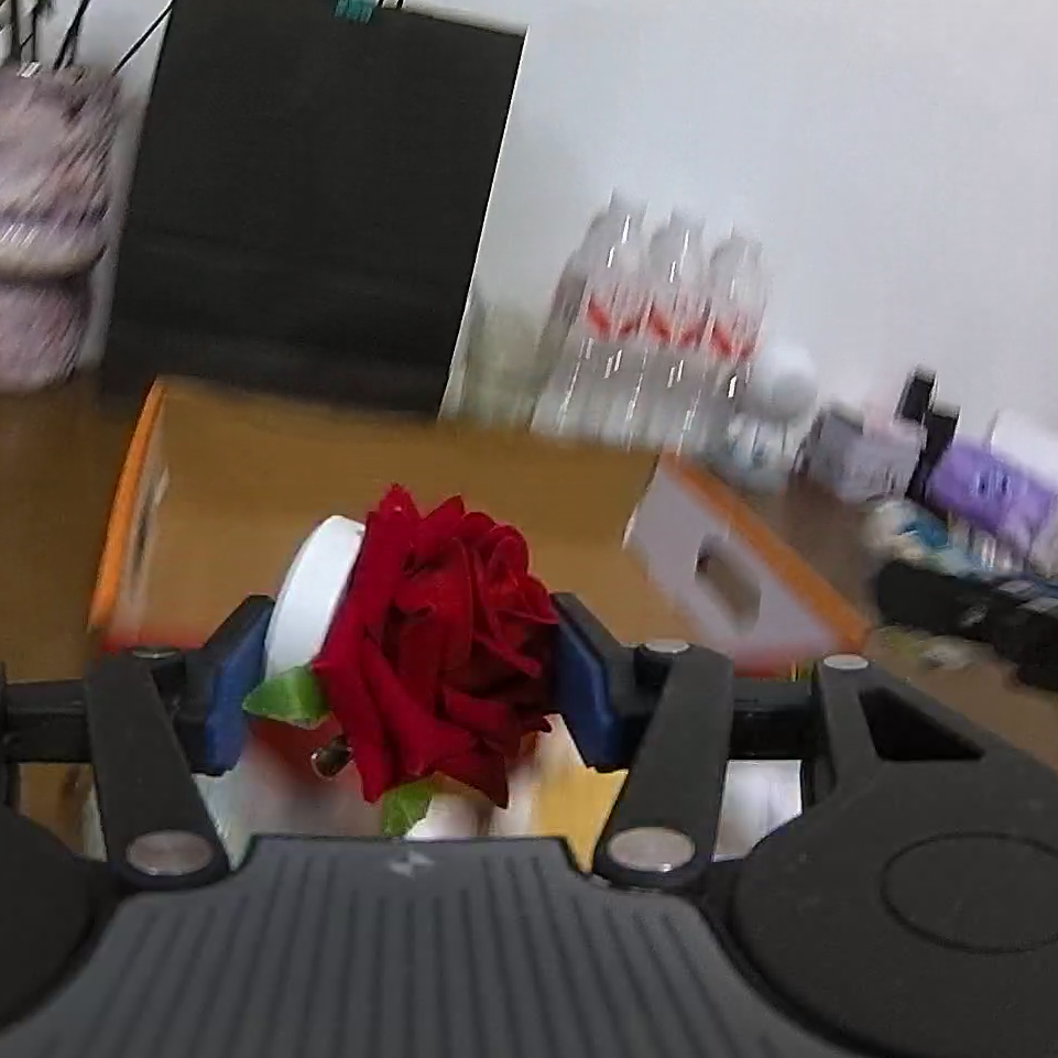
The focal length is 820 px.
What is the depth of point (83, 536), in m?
0.413
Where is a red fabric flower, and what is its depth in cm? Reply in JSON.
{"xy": [432, 669], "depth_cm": 13.1}
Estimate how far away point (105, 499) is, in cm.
45.7
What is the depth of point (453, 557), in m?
0.140
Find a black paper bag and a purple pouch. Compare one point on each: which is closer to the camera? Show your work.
Black paper bag: at (316, 162), depth ≈ 55.2 cm
Purple pouch: at (977, 486), depth ≈ 64.0 cm
Compare the depths: 55.2 < 64.0
Answer: black paper bag
